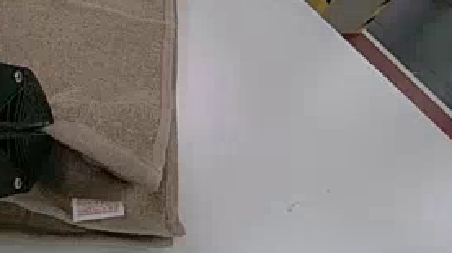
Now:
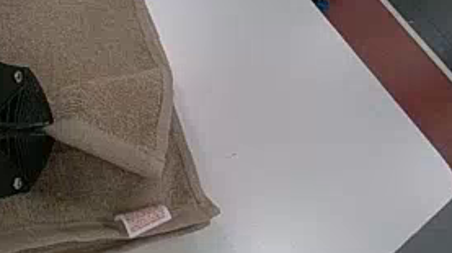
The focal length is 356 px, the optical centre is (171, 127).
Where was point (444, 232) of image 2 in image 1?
out of view
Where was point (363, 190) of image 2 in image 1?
[448, 225]
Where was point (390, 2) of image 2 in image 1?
[393, 55]
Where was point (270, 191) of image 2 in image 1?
[369, 225]
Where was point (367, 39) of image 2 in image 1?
hidden
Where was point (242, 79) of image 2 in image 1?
[320, 121]
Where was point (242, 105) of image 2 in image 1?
[326, 145]
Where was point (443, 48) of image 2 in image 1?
[449, 97]
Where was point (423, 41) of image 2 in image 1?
[429, 91]
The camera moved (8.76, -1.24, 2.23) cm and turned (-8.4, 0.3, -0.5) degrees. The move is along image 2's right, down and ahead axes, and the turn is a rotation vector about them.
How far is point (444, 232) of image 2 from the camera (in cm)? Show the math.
Same point in image 1: out of view, so can't triangulate
Depth ≈ 156.1 cm
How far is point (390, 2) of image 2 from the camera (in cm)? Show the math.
Same point in image 1: (393, 55)
Lens distortion: small
With the camera's turn undone = (393, 55) rotated by (8.4, -0.3, 0.5) degrees = (400, 1)
Disparity in x = 400 − 390 = 10 px
Pixels from centre = 400 − 171 = 229 px
Depth = (focal length × move right − pixels from centre × move ahead) ÷ disparity = (356 × 8.76 − 229 × 2.23) ÷ 10 = (3118.56 − 510.67) ÷ 10 = 2607.89 ÷ 10 = 260.8 cm
